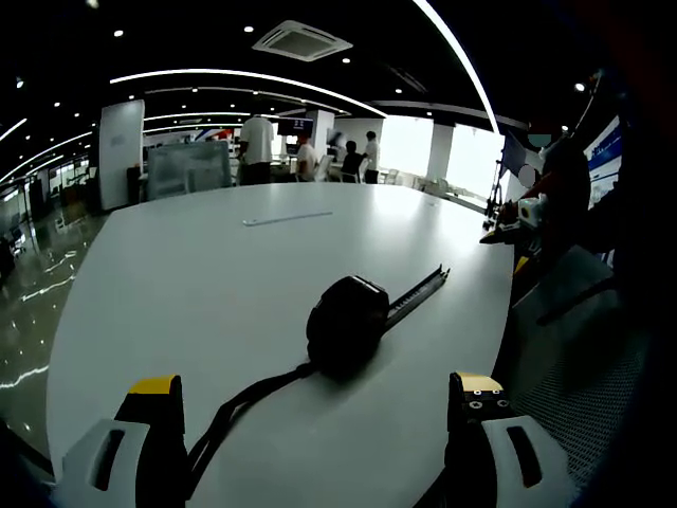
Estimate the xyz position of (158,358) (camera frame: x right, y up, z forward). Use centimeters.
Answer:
(-18.3, -9.9, 17.5)

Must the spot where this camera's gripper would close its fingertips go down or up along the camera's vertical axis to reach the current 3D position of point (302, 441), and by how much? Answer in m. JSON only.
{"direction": "down", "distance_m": 0.083}

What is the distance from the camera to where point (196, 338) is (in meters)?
0.214

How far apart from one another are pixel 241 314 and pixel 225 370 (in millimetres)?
86

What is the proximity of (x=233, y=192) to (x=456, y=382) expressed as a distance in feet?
3.272

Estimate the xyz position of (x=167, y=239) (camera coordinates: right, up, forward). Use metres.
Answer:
(-0.368, 0.061, 0.416)

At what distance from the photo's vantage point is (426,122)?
4.650 metres

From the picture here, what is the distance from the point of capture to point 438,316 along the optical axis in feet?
0.992

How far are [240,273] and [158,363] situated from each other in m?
0.199

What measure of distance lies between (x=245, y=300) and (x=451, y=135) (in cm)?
624.9

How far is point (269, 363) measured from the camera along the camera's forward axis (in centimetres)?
20.7

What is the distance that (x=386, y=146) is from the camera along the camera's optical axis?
5.544 metres

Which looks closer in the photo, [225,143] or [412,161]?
[225,143]

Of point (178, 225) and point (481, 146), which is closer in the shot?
point (178, 225)

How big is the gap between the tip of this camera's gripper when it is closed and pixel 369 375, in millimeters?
115

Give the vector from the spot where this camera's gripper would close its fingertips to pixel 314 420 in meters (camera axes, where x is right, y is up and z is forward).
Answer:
(-0.015, -0.074, 0.043)

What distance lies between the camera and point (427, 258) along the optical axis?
0.489 meters

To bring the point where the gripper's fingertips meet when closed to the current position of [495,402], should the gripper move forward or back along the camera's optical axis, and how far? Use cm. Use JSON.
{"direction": "back", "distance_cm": 5.7}

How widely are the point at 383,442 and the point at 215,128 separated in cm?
728.6

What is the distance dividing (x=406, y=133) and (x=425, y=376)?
649.3 cm

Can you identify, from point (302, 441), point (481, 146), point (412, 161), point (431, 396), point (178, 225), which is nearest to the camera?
point (302, 441)

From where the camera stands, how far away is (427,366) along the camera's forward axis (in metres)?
0.221

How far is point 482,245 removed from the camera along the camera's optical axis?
685 millimetres

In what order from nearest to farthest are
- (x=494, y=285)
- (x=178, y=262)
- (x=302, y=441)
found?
(x=302, y=441) → (x=178, y=262) → (x=494, y=285)

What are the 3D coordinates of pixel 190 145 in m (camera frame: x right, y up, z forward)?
(-0.711, 0.626, 0.878)

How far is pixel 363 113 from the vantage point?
5516 mm
